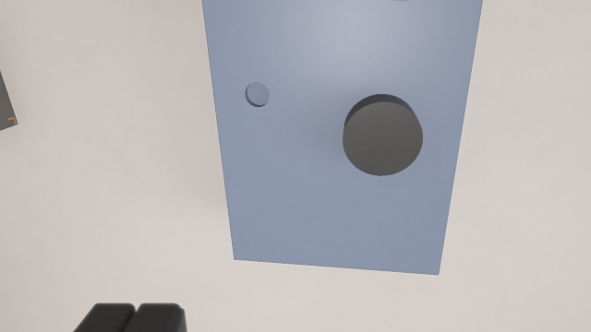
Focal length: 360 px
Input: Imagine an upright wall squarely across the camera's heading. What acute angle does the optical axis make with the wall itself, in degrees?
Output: 25 deg
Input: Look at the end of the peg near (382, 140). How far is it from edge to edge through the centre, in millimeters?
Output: 28 mm
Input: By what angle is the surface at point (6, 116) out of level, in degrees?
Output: 90 deg
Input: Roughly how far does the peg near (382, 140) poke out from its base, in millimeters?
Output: 12 mm
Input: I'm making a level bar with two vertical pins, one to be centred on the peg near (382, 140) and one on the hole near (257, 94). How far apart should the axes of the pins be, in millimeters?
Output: 50 mm
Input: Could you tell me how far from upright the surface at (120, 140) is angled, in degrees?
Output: 90 deg
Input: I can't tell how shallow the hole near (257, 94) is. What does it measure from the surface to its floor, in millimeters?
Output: 3 mm
